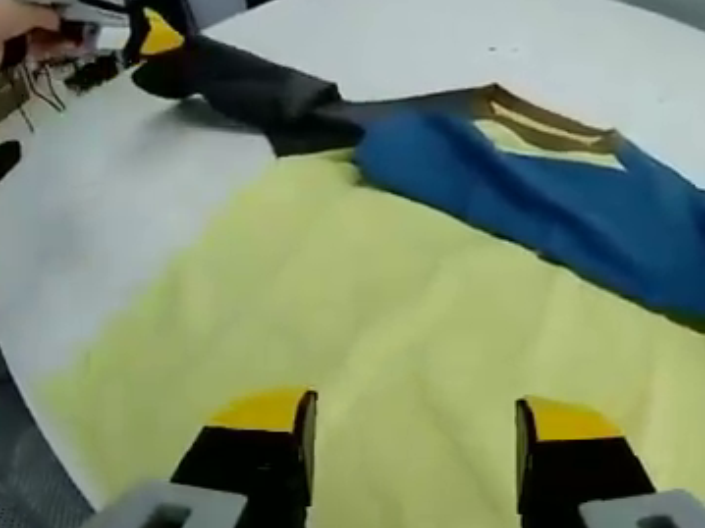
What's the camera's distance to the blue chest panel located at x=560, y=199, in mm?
About 256 mm from the camera.
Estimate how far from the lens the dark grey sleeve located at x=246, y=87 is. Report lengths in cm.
It's 35.2 cm away.
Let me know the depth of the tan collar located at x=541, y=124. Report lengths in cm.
Roughly 32.4 cm from the viewpoint.
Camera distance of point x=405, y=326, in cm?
Roughly 21.6 cm from the viewpoint.
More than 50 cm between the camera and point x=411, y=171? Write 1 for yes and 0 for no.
0
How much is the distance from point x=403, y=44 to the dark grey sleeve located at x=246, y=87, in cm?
Around 23.8 cm, point to point.
